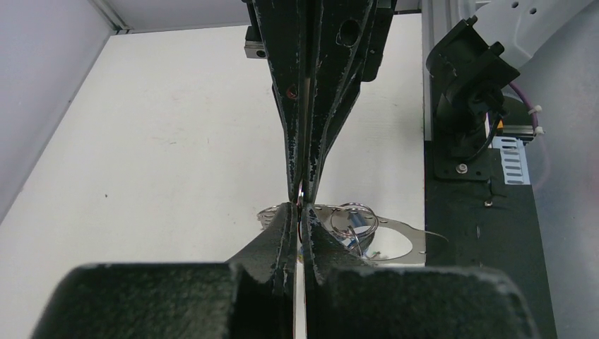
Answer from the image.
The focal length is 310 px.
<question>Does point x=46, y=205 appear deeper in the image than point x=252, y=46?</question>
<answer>yes</answer>
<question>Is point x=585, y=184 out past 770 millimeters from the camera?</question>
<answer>no</answer>
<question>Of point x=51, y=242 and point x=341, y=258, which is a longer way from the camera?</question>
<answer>point x=51, y=242</answer>
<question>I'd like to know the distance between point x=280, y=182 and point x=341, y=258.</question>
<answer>~375 millimeters</answer>
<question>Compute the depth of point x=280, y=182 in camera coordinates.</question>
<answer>~454 millimeters</answer>
